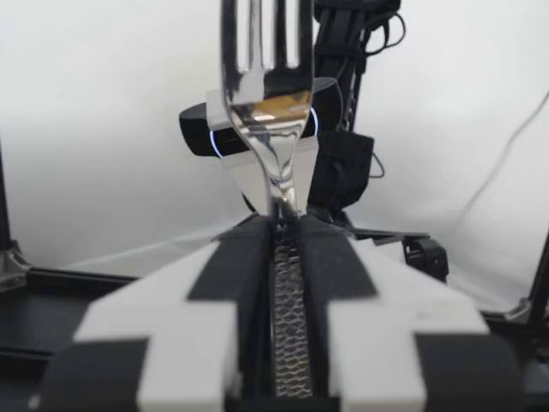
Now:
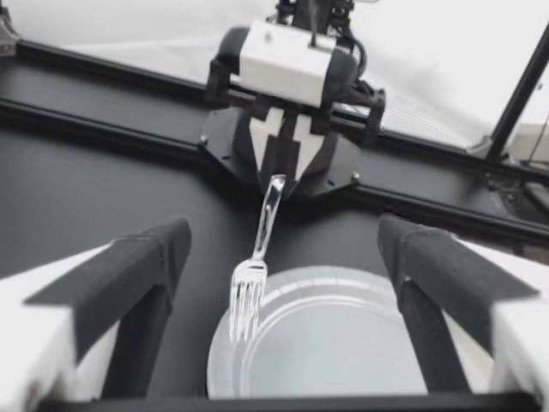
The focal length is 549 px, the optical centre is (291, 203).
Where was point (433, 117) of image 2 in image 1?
[462, 279]
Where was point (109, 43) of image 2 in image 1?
[120, 251]
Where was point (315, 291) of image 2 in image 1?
out of view
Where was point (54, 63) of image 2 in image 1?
[64, 287]
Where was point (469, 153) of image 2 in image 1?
[509, 319]
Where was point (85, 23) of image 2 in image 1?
[95, 236]
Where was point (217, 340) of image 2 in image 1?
out of view
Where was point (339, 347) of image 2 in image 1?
out of view
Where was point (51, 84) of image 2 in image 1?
[60, 314]
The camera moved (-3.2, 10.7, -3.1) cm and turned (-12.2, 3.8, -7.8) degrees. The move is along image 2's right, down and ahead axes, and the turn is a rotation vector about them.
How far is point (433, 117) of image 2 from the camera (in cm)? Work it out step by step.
Same point in image 1: (462, 279)
Lens distortion: small
Without the rotation = (462, 279) rotated by (12.2, -3.8, 7.8) degrees = (418, 181)
Shift in y = 181 − 117 = 64 px
Pixels from centre = 181 − 203 = -22 px
Depth = (focal length × move down − pixels from centre × move ahead) / shift = (549 × 10.7 − (-22) × (-3.1)) / 64 = (5874.3 − 68.2) / 64 = 5806.1 / 64 = 90.7 cm
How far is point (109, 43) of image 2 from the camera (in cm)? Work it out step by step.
Same point in image 1: (120, 251)
Lens distortion: small
Without the rotation = (120, 251) rotated by (12.2, -3.8, 7.8) degrees = (80, 107)
Shift in y = 107 − 43 = 64 px
Pixels from centre = 107 − 203 = -96 px
Depth = (focal length × move down − pixels from centre × move ahead) / shift = (549 × 10.7 − (-96) × (-3.1)) / 64 = (5874.3 − 297.6) / 64 = 5576.7 / 64 = 87.1 cm
